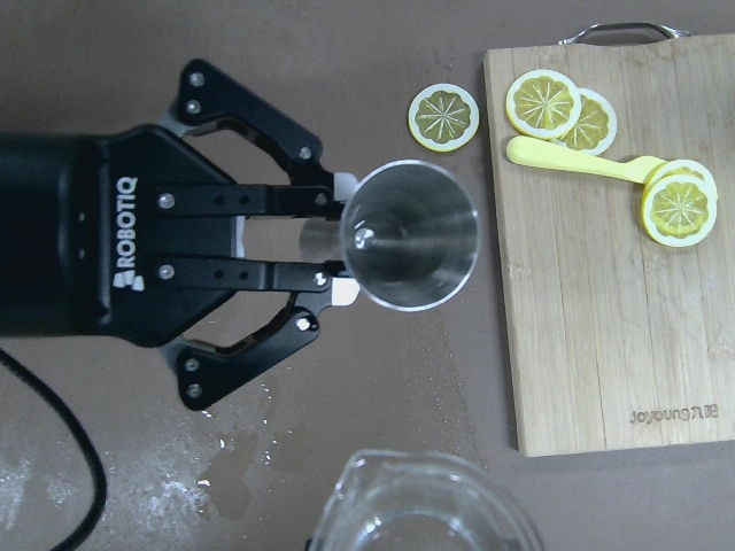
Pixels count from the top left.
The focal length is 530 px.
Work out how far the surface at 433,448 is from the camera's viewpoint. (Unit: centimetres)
approx. 42.6 cm
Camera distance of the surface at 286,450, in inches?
approx. 16.7 in
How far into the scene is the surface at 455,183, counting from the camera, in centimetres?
approx. 18.4 cm
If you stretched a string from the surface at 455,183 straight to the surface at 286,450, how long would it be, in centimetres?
approx. 31.1 cm
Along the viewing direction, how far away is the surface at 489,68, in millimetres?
approx. 433 mm
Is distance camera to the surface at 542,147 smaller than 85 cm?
yes
